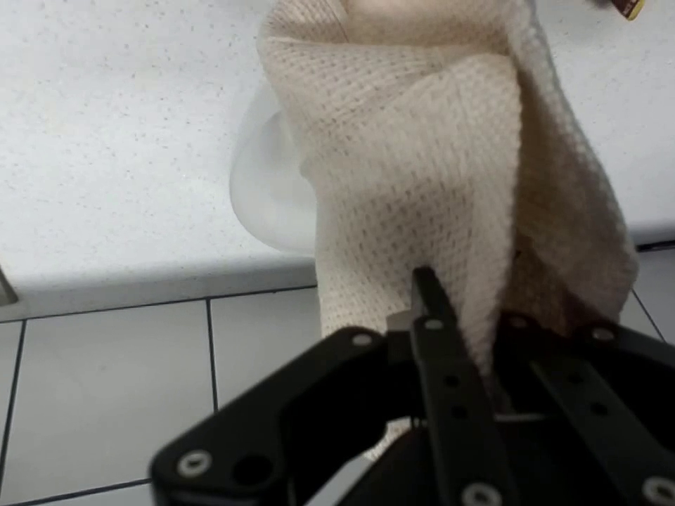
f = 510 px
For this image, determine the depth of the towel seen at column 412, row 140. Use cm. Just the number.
14.2
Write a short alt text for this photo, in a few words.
Black gripper holding a cream cloth
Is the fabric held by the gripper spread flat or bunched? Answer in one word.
Bunched
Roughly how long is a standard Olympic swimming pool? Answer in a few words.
About 50 metres
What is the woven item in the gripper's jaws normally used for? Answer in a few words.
Wiping and drying things
